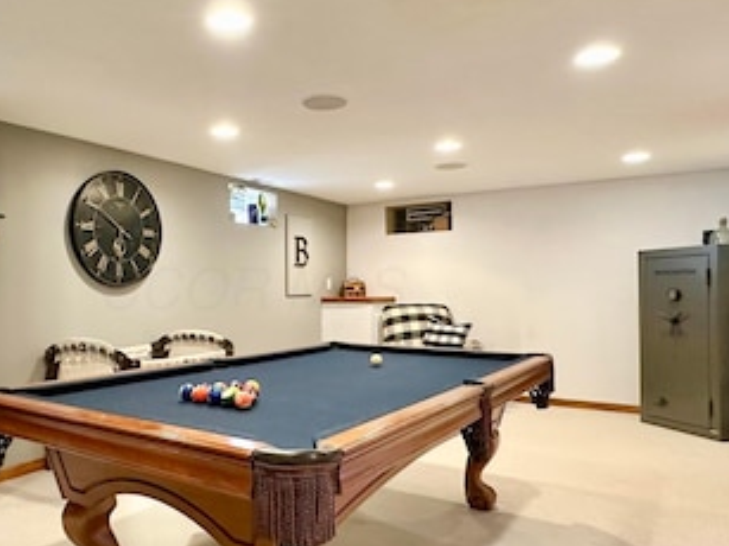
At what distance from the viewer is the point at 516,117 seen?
3891 millimetres

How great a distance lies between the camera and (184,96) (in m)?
3.15

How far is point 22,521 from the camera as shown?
2.79 metres

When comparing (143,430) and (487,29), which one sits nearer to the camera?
(143,430)

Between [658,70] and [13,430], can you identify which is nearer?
[13,430]

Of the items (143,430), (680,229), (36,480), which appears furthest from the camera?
(680,229)

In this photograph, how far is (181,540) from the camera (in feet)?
8.89

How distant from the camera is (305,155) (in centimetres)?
470

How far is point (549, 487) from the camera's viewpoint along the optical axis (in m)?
3.78

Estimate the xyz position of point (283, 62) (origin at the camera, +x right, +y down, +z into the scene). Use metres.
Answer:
(-0.40, -0.96, 2.78)

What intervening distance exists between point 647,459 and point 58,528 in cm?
376

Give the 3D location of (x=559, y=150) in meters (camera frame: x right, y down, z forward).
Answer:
(1.36, -0.90, 4.88)

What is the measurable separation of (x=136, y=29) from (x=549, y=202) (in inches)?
195

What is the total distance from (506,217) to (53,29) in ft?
16.8

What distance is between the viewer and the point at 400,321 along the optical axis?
6451 mm

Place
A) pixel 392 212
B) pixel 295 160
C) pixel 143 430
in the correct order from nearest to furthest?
1. pixel 143 430
2. pixel 295 160
3. pixel 392 212

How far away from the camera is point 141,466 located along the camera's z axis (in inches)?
62.4

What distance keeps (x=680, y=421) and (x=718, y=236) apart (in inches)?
58.5

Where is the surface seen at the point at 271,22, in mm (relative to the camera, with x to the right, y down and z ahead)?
(-381, -964, 2344)

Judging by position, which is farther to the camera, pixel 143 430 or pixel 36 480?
pixel 36 480

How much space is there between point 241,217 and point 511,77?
3.09 m

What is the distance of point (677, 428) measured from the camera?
17.6ft

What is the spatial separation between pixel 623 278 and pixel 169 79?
4774mm
